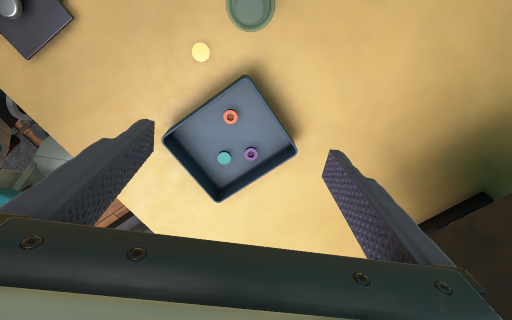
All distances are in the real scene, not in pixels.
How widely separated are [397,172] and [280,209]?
0.222 m

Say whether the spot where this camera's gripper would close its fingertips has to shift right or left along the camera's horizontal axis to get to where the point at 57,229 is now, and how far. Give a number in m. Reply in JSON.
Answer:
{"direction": "left", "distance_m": 0.041}

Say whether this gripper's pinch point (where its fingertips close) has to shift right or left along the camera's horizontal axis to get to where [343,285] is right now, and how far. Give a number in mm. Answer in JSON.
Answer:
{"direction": "right", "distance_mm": 32}

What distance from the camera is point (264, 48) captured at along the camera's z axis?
1.343 ft

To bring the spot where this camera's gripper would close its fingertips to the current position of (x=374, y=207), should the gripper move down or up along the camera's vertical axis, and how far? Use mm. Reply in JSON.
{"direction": "down", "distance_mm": 31}

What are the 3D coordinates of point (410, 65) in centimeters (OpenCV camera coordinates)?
(23.8, -14.5, 42.7)

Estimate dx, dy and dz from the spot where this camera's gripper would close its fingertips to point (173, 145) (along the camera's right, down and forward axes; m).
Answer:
(-0.119, -0.015, 0.225)

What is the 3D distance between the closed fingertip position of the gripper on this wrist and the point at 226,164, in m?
0.269

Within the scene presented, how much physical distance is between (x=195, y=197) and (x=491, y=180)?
1.802 feet

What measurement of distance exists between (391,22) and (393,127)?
0.162 m

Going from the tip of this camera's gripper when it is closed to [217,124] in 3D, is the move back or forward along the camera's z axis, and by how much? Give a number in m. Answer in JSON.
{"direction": "forward", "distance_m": 0.237}

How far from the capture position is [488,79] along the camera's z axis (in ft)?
1.446

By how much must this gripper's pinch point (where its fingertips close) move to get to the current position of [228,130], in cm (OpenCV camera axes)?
(-3.5, -4.0, 24.1)

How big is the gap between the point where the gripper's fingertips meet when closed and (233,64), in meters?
0.250

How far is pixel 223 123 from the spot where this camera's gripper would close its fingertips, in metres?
0.245

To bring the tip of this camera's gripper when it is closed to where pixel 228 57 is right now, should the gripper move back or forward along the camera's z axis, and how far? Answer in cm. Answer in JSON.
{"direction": "forward", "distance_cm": 20.4}

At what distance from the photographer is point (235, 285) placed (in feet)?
0.213

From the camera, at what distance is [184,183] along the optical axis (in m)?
0.494

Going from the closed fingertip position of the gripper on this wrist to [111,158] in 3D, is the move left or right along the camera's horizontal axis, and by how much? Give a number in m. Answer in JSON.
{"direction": "left", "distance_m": 0.060}

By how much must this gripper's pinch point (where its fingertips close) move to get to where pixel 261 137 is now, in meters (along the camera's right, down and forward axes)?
(0.019, -0.030, 0.248)
